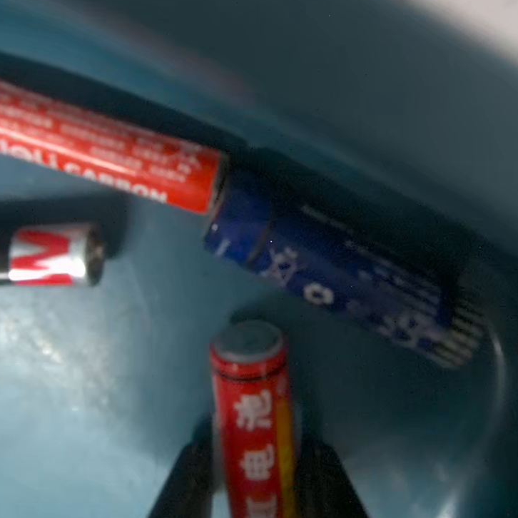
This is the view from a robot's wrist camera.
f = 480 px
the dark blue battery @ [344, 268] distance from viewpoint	7.6 cm
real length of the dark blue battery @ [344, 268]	5.1 cm
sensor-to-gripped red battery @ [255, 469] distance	8.2 cm
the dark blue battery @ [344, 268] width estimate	1.2 cm
